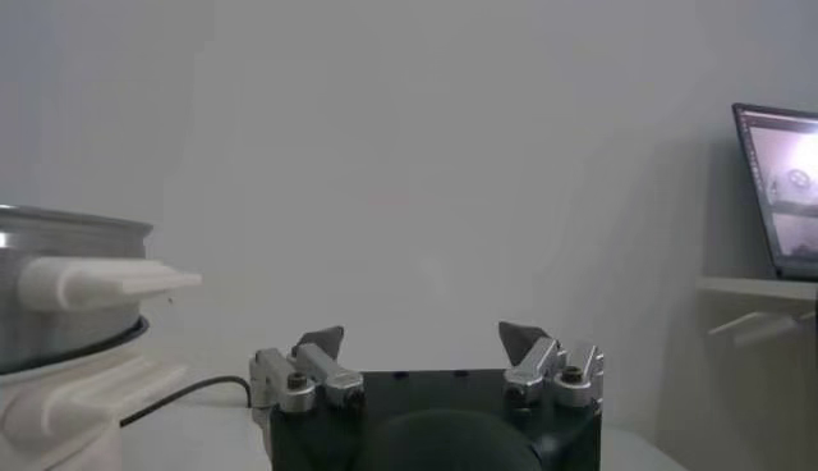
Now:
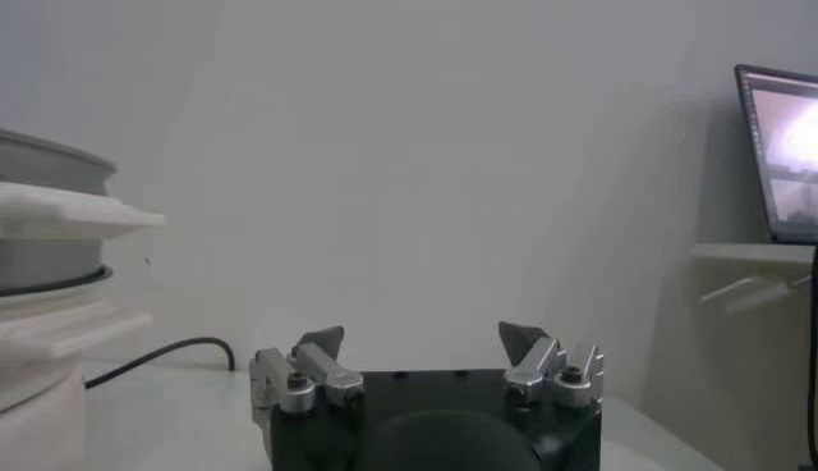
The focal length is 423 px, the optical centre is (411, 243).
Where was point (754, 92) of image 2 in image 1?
[752, 130]
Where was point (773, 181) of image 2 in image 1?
[775, 216]
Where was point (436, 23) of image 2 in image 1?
[443, 71]
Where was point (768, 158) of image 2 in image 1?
[769, 193]
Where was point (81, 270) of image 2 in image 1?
[122, 327]
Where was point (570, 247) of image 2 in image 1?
[578, 282]
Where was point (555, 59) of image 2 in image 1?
[558, 101]
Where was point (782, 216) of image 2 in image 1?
[786, 251]
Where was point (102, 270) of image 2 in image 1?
[140, 323]
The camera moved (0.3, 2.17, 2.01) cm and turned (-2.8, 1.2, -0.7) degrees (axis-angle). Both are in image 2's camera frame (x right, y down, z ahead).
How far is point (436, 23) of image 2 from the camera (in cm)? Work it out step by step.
Same point in image 1: (443, 71)
Lens distortion: small
Corrected for the turn = (443, 71) rotated by (2.8, -1.2, 0.7) degrees = (437, 47)
Parallax in y = 47 - 23 = 24 px
Pixels from centre = 47 - 243 = -196 px
Depth = (focal length * move down - pixels from centre * move ahead) / parallax = (423 * 2.17 - (-196) * 2.01) / 24 = (917.91 - (-393.96)) / 24 = 1311.87 / 24 = 54.7 cm
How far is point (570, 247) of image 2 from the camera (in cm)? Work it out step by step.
Same point in image 1: (578, 282)
Lens distortion: small
Corrected for the turn = (578, 282) rotated by (2.8, -1.2, 0.7) degrees = (567, 263)
Parallax in y = 263 - 247 = 16 px
Pixels from centre = 263 - 243 = 20 px
Depth = (focal length * move down - pixels from centre * move ahead) / parallax = (423 * 2.17 - 20 * 2.01) / 16 = (917.91 - 40.2) / 16 = 877.71 / 16 = 54.9 cm
